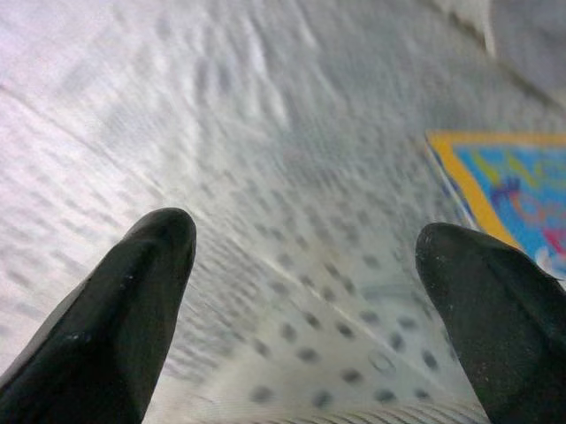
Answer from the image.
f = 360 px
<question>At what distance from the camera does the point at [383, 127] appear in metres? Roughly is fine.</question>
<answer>~0.31 metres</answer>
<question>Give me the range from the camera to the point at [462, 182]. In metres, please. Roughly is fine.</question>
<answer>~0.26 metres</answer>
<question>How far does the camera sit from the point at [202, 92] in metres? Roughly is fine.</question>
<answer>~0.35 metres</answer>
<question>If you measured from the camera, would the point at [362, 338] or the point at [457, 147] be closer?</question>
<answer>the point at [362, 338]</answer>
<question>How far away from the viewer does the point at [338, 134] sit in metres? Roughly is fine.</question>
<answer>~0.30 metres</answer>
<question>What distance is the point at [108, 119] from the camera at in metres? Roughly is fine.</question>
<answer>~0.31 metres</answer>
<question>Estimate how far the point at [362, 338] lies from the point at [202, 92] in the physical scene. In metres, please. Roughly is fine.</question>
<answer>~0.28 metres</answer>
